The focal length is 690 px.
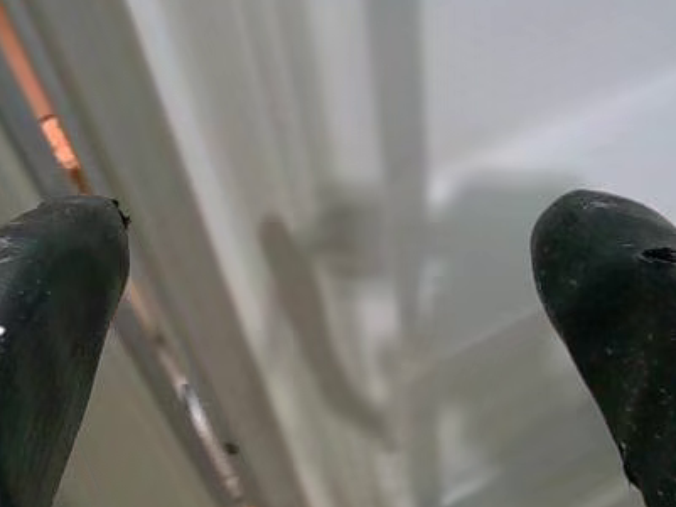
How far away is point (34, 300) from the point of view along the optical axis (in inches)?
2.66

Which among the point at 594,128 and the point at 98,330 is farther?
the point at 594,128

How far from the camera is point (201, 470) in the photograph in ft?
1.285

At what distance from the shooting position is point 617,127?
27.3 cm

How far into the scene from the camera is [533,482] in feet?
1.481

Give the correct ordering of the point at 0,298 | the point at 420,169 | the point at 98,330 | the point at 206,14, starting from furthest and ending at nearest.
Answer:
the point at 420,169, the point at 206,14, the point at 98,330, the point at 0,298

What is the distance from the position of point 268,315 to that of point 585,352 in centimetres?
17.8

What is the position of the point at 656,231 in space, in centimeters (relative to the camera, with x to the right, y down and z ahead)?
(3.9, -0.3, 8.6)

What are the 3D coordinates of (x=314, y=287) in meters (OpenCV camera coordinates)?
(-0.009, 0.012, 0.247)

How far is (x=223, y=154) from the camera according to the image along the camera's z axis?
20.7cm

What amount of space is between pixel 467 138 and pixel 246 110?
9.5cm

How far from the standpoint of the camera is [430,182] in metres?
0.261

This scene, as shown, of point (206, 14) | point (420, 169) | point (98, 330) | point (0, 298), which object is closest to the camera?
point (0, 298)

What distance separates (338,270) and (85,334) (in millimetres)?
157

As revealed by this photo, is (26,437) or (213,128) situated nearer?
(26,437)

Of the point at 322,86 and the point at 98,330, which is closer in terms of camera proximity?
the point at 98,330

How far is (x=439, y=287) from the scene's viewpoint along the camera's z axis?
259mm

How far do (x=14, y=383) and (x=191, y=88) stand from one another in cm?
13.8

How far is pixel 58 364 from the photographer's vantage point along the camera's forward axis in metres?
0.075

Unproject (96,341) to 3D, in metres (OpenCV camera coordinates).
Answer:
(-0.033, 0.012, 0.093)

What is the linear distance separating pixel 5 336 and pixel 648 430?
0.069 m

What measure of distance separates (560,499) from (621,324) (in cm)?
43.5

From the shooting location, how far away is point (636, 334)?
80mm
